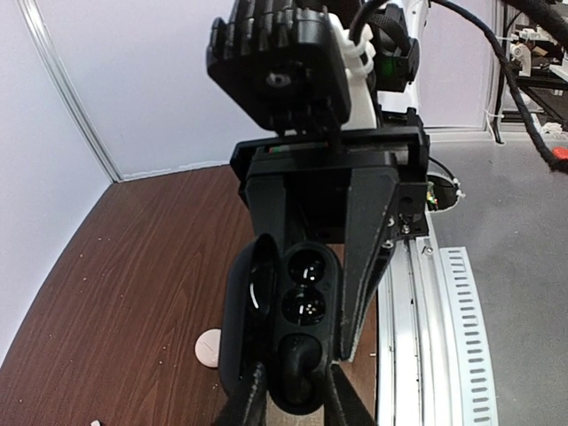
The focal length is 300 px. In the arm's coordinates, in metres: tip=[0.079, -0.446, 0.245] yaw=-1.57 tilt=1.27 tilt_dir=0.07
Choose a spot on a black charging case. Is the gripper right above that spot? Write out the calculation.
Black charging case: pixel (306, 305)
Spot straight below the gripper: (294, 377)
Gap right in the image ≈ 0.006 m
Gap up in the image ≈ 0.024 m
Image right, in the arm's axes = (cos(yaw), sin(yaw)) = (cos(-1.57), sin(-1.57)) = (0.001, -1.000)
Image up, in the arm's axes = (-sin(yaw), cos(yaw)) = (1.000, 0.001)
Move = gap right × image right + gap up × image up = 0.006 × (0.001, -1.000) + 0.024 × (1.000, 0.001) = (0.024, -0.006) m
Goal = tip + move = (0.079, -0.446) + (0.024, -0.006) = (0.103, -0.452) m
Length of the move = √(0.024² + (-0.006)²) = 0.025 m
Lined up (within 0.02 m)? 0.025 ≥ 0.02, so no
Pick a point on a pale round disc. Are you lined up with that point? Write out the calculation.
Pale round disc: pixel (209, 347)
Spot straight below the gripper: (294, 377)
Gap right in the image ≈ -0.150 m
Gap up in the image ≈ 0.109 m
Image right, in the arm's axes = (cos(yaw), sin(yaw)) = (cos(-1.57), sin(-1.57)) = (0.001, -1.000)
Image up, in the arm's axes = (-sin(yaw), cos(yaw)) = (1.000, 0.001)
Move = gap right × image right + gap up × image up = -0.150 × (0.001, -1.000) + 0.109 × (1.000, 0.001) = (0.109, 0.150) m
Goal = tip + move = (0.079, -0.446) + (0.109, 0.150) = (0.188, -0.296) m
Length of the move = √(0.109² + 0.150²) = 0.185 m
Lined up (within 0.02 m)? 0.185 ≥ 0.02, so no
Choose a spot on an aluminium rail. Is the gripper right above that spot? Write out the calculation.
Aluminium rail: pixel (426, 337)
Spot straight below the gripper: (294, 377)
Gap right in the image ≈ 0.103 m
Gap up in the image ≈ 0.103 m
Image right, in the arm's axes = (cos(yaw), sin(yaw)) = (cos(-1.57), sin(-1.57)) = (0.001, -1.000)
Image up, in the arm's axes = (-sin(yaw), cos(yaw)) = (1.000, 0.001)
Move = gap right × image right + gap up × image up = 0.103 × (0.001, -1.000) + 0.103 × (1.000, 0.001) = (0.103, -0.103) m
Goal = tip + move = (0.079, -0.446) + (0.103, -0.103) = (0.182, -0.549) m
Length of the move = √(0.103² + (-0.103)²) = 0.146 m
Lined up (within 0.02 m)? 0.146 ≥ 0.02, so no
